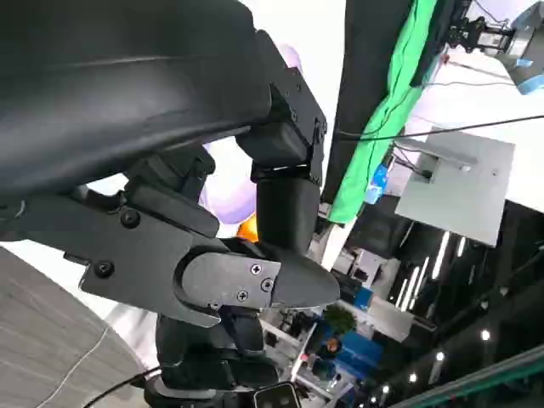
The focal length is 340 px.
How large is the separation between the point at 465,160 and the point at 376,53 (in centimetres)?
84.0

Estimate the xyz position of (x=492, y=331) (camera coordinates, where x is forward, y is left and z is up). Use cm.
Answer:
(288.7, -188.5, -111.0)

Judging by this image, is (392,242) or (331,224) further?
(392,242)

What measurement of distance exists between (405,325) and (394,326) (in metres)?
0.138

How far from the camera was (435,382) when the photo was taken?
3450mm

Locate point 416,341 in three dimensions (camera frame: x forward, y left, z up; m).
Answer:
(4.204, -1.765, -1.727)

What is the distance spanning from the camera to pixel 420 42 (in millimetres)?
702

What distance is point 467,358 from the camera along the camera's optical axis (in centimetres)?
324.3

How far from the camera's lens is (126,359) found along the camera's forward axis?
1.449 m

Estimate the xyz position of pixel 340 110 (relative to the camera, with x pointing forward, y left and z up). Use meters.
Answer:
(0.696, -0.133, 0.199)

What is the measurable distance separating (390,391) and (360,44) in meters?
4.571

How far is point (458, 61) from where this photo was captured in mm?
1590

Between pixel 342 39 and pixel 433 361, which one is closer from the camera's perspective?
pixel 342 39

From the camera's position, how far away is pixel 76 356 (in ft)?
3.802

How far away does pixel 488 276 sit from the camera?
347.9 centimetres

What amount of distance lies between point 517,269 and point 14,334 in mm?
3574

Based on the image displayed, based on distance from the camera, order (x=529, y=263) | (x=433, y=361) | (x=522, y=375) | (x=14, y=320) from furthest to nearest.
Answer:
(x=433, y=361) → (x=529, y=263) → (x=522, y=375) → (x=14, y=320)

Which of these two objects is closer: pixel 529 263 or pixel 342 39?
pixel 342 39

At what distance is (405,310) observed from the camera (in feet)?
14.070

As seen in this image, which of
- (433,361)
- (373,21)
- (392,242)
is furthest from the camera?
(433,361)

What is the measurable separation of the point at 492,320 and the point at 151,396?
3.453 m

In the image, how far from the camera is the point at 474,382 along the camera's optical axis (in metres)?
2.633

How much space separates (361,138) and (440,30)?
40.4 cm
